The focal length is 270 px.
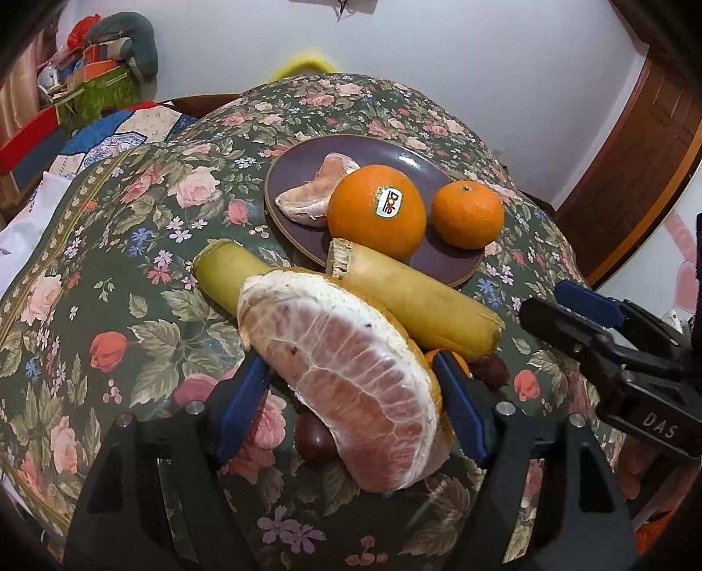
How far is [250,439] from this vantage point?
3.97 inches

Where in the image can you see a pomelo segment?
(315,193)

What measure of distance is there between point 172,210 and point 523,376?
0.944 feet

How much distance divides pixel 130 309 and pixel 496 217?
266mm

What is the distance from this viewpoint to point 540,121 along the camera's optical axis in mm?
1231

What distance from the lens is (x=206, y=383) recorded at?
0.110m

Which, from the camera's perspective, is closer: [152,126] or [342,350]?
[342,350]

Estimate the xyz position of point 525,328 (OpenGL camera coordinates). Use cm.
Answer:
(8.9, -2.3, -11.6)

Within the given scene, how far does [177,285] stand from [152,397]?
0.067 m

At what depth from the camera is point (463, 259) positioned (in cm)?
20.6

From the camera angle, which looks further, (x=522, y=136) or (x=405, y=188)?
(x=522, y=136)

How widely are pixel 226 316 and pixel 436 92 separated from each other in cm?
160.0

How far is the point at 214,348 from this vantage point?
0.122m

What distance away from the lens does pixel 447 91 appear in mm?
1167

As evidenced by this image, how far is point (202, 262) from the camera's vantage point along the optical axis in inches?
5.06

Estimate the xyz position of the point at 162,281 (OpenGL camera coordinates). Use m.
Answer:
(-0.113, 0.001, -0.132)

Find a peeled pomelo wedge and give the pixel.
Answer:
(346, 382)

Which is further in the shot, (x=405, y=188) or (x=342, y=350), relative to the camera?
(x=405, y=188)

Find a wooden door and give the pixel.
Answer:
(636, 145)

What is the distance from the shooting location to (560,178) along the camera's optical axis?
161.4 cm
